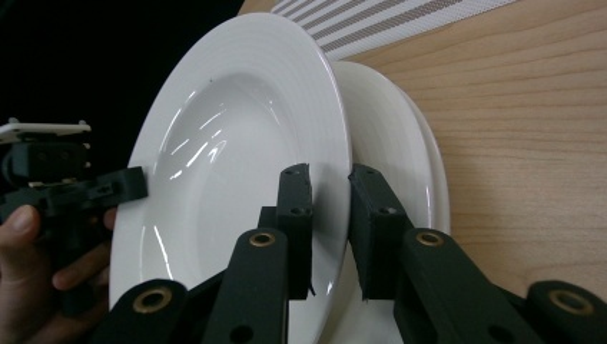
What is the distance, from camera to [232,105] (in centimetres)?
19.5

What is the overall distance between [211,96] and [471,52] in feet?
0.50

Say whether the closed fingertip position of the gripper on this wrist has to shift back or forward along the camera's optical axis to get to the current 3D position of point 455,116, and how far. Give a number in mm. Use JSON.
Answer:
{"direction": "forward", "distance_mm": 37}

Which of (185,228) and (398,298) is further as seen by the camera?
(185,228)

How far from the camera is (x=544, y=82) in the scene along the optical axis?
0.414 ft

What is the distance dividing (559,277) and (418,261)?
0.07 m

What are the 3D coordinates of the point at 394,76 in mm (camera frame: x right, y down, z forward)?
(57, -59, 193)

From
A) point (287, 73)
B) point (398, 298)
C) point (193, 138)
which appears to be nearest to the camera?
point (398, 298)

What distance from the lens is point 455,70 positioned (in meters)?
0.16

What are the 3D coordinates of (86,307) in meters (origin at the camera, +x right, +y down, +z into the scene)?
(-0.180, 0.113, 0.257)

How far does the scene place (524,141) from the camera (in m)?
0.12

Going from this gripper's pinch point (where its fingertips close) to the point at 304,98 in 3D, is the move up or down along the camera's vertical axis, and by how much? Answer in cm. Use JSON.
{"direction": "up", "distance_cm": 3.3}

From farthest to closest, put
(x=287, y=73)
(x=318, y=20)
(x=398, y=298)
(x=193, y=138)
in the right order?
(x=318, y=20) → (x=193, y=138) → (x=287, y=73) → (x=398, y=298)

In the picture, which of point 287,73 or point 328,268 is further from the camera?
point 287,73

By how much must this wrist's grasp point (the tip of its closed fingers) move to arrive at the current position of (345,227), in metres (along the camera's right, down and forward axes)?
(0.003, 0.009, -0.025)

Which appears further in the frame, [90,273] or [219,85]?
[90,273]

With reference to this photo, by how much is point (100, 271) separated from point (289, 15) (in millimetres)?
339

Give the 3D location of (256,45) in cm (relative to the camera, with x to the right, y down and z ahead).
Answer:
(-2.3, -6.5, 15.9)

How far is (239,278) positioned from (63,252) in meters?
0.27

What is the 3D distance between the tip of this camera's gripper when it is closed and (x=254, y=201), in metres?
0.09

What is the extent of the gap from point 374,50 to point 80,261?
281mm

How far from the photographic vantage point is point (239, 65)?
0.17 m

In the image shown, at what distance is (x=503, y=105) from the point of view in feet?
0.44

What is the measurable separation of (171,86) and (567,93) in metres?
0.23

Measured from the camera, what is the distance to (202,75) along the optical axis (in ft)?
0.66

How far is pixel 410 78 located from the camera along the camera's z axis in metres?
0.18

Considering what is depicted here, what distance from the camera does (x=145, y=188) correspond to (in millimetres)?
229
